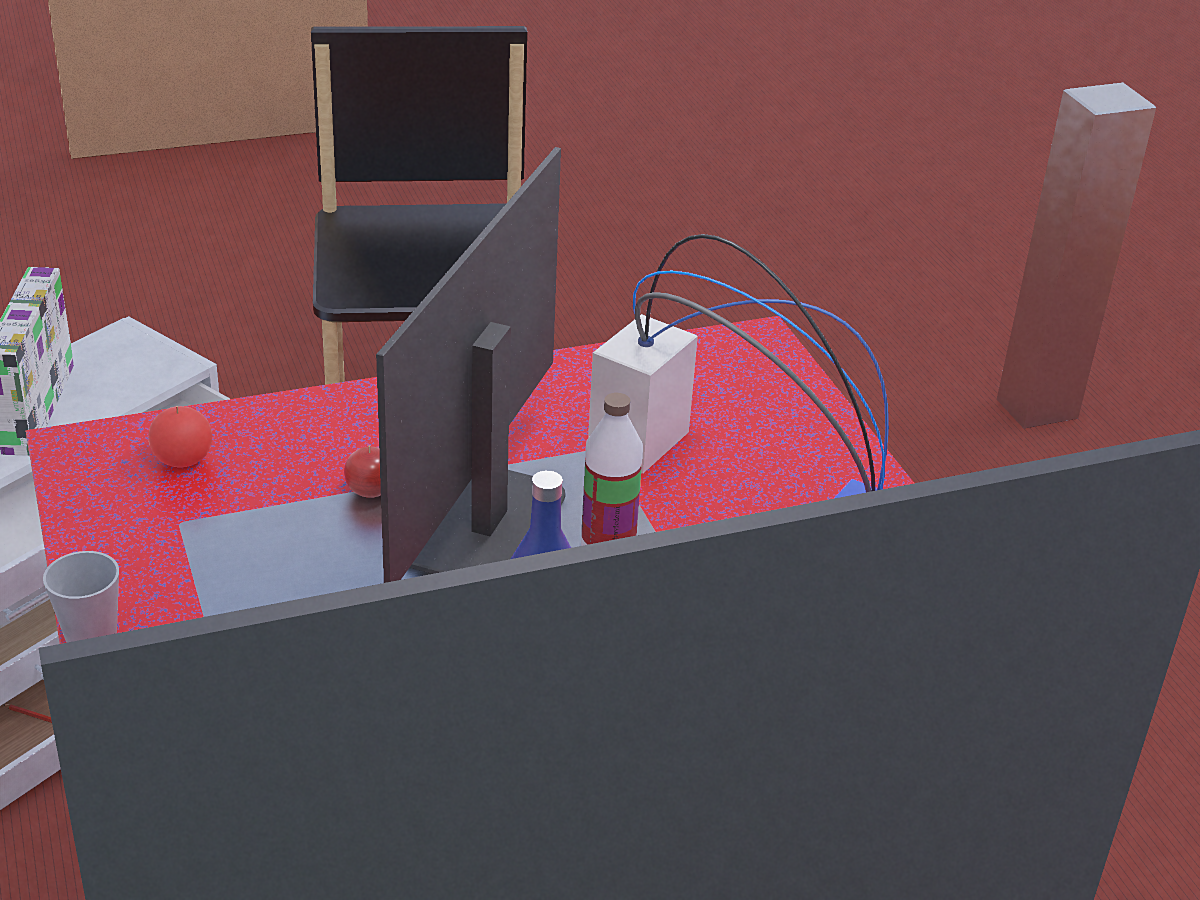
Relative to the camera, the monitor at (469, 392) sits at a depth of 6.7 feet.
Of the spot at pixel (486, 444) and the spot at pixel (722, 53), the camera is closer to the spot at pixel (486, 444).
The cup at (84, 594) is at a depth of 6.5 feet.
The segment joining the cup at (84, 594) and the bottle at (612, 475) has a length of 2.0 feet.
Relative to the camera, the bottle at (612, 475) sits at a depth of 6.8 feet.
